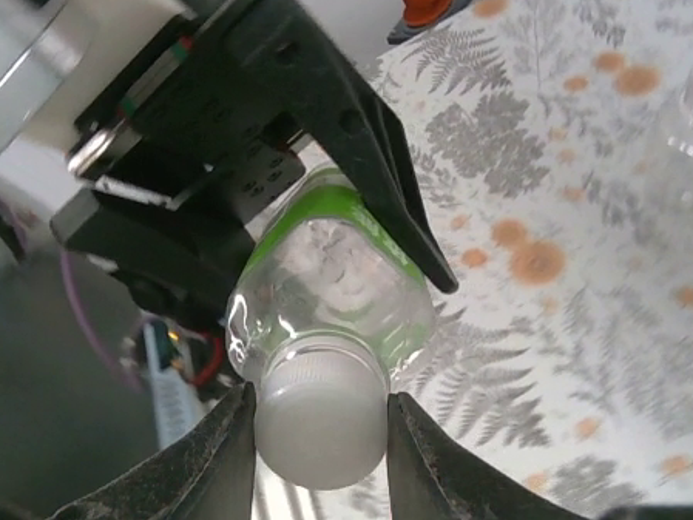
For the white cap at x=321, y=426 versus the labelled bottle at x=332, y=317, the item nearer the tool tip is the white cap.
